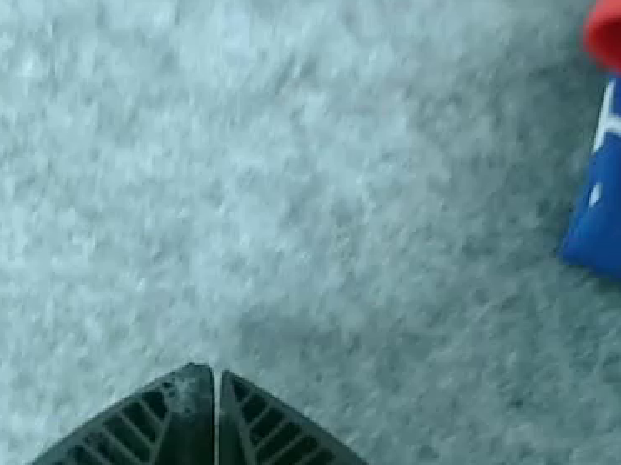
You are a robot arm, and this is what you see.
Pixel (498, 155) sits 0.161 metres from the camera.
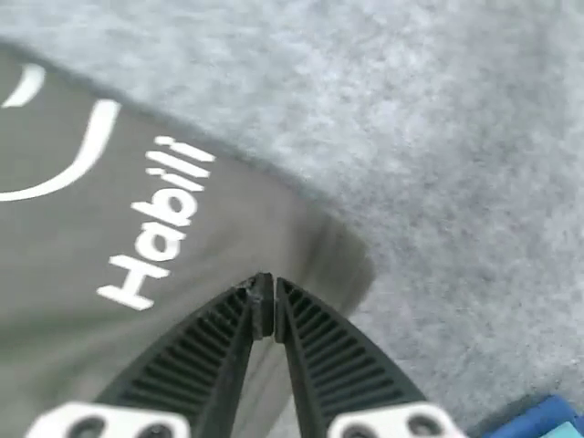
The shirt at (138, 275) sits 0.152 metres from the camera.
